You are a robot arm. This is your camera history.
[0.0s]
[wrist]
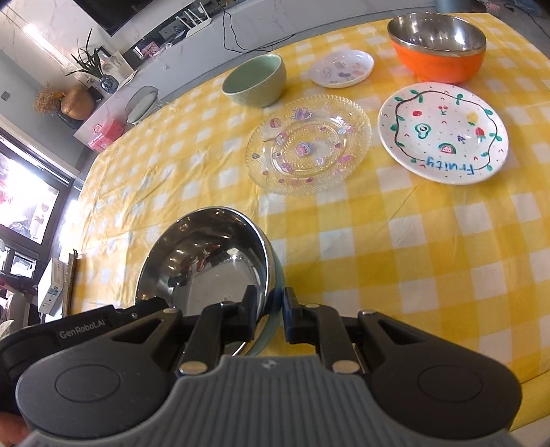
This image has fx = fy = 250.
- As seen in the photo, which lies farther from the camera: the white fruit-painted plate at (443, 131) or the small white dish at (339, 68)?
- the small white dish
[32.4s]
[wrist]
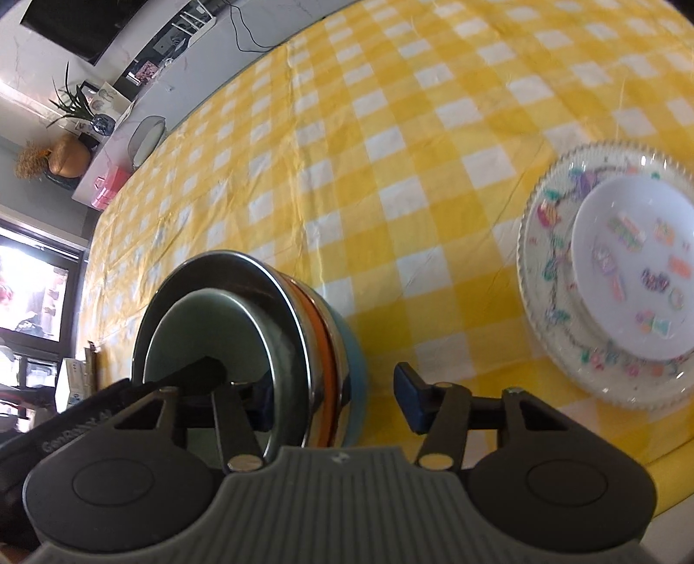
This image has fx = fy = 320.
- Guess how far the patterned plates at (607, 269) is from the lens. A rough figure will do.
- 12 cm
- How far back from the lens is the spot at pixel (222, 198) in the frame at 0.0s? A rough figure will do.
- 31 cm
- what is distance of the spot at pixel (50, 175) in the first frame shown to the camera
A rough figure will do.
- 193 cm
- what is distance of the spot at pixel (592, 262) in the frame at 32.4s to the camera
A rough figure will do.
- 12 cm
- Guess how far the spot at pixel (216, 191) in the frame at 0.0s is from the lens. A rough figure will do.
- 32 cm
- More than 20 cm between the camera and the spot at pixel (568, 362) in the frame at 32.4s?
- no
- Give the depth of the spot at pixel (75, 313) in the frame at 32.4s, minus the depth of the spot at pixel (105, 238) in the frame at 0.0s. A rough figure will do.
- 158 cm
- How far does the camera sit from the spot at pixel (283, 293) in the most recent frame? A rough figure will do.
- 12 cm
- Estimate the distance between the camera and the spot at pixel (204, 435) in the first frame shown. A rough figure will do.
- 3 cm
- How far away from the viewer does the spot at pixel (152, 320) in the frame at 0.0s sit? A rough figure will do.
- 8 cm
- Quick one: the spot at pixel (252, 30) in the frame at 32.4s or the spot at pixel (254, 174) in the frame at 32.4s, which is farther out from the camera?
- the spot at pixel (252, 30) in the frame at 32.4s
